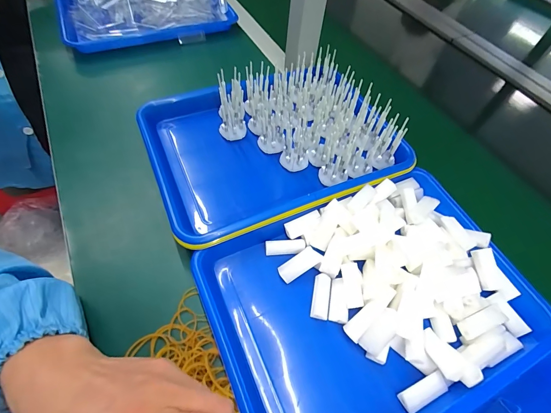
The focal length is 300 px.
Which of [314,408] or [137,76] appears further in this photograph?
[137,76]

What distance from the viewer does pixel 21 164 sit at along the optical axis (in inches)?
34.42

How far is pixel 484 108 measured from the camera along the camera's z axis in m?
1.20

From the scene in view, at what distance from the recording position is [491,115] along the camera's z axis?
47.80 inches

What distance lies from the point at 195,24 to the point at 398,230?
1.790 ft

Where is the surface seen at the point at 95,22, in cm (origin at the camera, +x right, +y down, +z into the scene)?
(-36.0, -36.9, 60.0)

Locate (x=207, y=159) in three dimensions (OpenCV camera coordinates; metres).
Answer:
(-0.095, -0.065, 0.415)

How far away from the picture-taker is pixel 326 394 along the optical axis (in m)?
0.28

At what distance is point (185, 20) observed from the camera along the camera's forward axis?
1.932ft

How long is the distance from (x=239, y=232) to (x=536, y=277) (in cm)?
188.6

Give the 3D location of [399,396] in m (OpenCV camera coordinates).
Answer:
(0.116, 0.178, 0.279)

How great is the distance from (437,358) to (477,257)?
134 millimetres

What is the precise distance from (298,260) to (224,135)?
8.59 inches

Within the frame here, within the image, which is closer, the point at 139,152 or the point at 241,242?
the point at 241,242

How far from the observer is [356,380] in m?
0.29

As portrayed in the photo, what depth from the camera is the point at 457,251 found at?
335mm

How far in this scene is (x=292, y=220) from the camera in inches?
14.01

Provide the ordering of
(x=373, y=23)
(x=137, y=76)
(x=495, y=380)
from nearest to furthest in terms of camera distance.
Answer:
1. (x=495, y=380)
2. (x=137, y=76)
3. (x=373, y=23)

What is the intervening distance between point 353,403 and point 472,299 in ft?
0.54

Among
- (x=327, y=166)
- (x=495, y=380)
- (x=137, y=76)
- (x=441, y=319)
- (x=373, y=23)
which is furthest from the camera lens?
(x=373, y=23)

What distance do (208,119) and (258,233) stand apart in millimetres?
209

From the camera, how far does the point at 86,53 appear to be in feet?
1.86

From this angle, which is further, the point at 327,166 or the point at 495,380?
the point at 327,166
